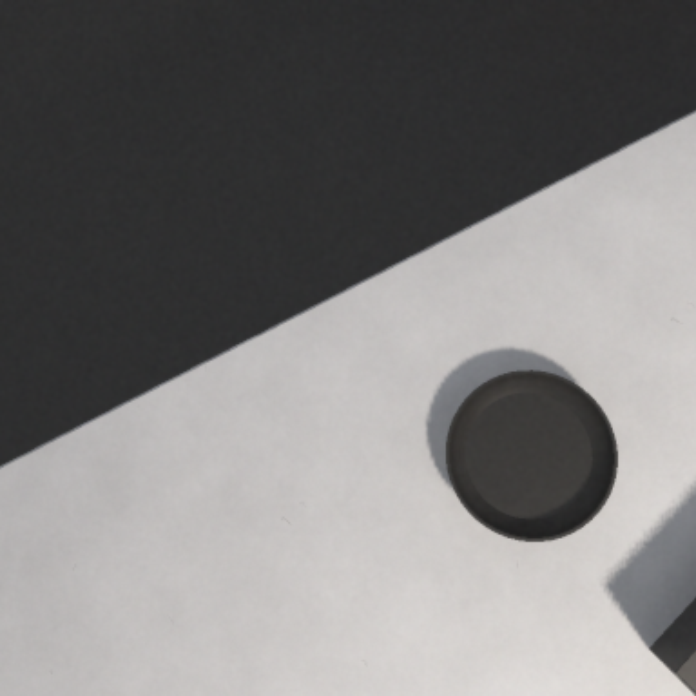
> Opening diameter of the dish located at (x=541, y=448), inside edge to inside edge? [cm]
9
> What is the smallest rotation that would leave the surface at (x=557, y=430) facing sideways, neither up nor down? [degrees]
90
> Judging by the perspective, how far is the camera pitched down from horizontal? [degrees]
76
